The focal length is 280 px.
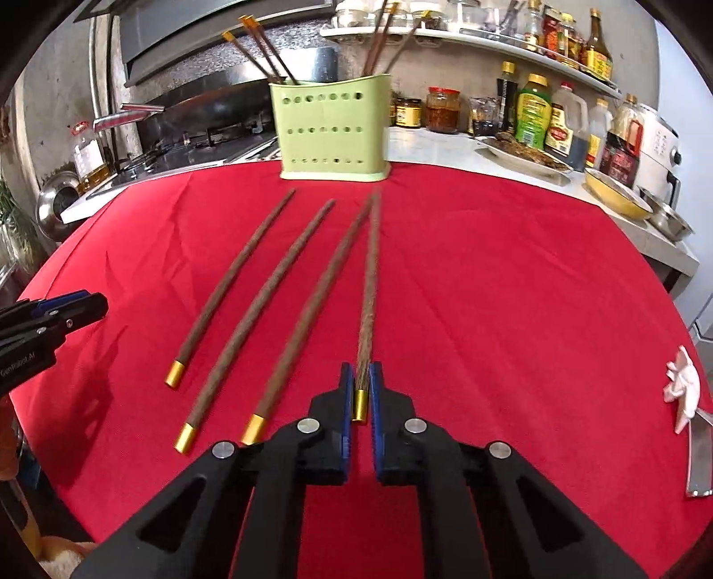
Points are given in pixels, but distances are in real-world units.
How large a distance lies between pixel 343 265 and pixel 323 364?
8.2 centimetres

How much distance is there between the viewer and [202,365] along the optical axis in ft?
0.45

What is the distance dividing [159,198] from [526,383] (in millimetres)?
517

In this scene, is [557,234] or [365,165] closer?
[557,234]

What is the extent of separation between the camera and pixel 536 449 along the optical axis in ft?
0.33

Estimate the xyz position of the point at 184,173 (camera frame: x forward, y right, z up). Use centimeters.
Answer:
(41.5, -34.5, 25.7)

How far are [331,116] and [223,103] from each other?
38.7 centimetres

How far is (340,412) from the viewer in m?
0.08

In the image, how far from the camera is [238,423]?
0.377 feet

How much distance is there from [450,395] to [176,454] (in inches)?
5.60

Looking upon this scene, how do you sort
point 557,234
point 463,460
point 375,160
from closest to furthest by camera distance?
point 463,460 < point 557,234 < point 375,160

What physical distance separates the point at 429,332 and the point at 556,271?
143mm

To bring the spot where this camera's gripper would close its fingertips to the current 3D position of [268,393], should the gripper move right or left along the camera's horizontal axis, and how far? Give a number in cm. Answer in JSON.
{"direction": "left", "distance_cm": 4.5}

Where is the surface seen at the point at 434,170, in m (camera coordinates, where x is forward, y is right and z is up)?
(0.344, 0.105, 0.189)

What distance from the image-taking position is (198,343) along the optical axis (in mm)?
147

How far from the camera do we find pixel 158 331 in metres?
0.15

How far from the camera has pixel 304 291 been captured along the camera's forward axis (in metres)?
0.18

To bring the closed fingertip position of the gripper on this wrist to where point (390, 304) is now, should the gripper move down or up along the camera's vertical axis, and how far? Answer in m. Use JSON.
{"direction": "up", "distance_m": 0.036}

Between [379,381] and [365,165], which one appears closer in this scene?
[379,381]

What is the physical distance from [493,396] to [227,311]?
16.7 centimetres

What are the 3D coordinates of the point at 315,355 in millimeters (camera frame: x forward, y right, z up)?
(144, -23, -27)

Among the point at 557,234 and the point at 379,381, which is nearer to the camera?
the point at 379,381

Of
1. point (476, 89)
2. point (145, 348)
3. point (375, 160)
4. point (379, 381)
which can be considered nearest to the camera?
point (379, 381)

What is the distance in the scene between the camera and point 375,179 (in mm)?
309

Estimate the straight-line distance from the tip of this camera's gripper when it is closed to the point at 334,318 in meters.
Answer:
0.05

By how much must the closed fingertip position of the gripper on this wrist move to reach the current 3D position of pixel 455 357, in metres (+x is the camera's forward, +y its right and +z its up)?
(0.011, 0.051, 0.008)

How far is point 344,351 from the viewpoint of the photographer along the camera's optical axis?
0.477ft
